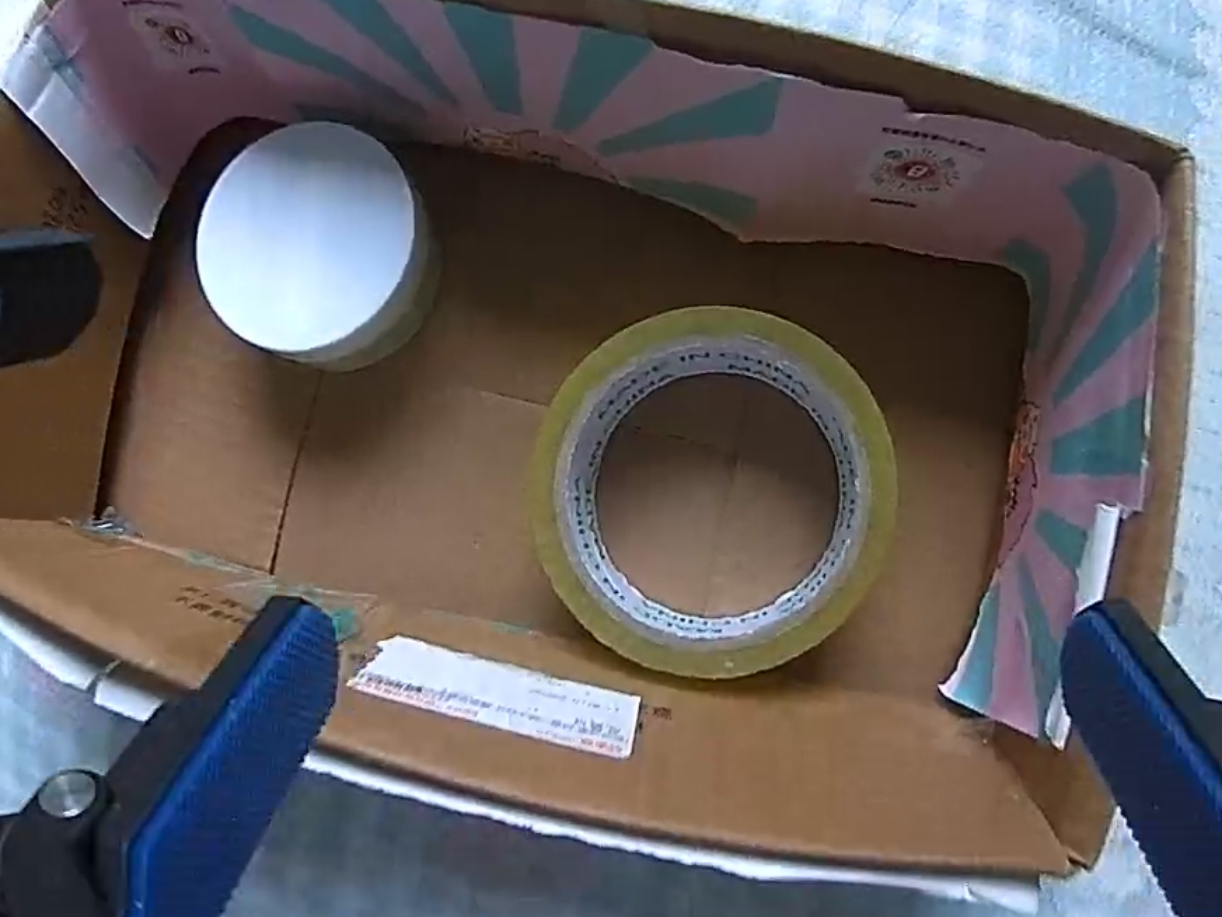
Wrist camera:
Operator: Down or up in the picture: which way must the box at (133, 485) go to end up at the yellow tape roll?
Robot: Up.
Operator: Is the yellow tape roll narrow enough to fit between gripper fingers opened all the way to 6.4 cm?
Robot: No.
Operator: Which way, left or right, should the box at (133, 485) be dragged across the image to reach the paper label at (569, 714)?
Robot: Right.
Operator: Vertically in the frame, which direction is the paper label from the box at (133, 485): down or up?
Robot: Down.
Operator: right or left: where does the yellow tape roll have to go to get to the box at (133, 485)?
Robot: Left.
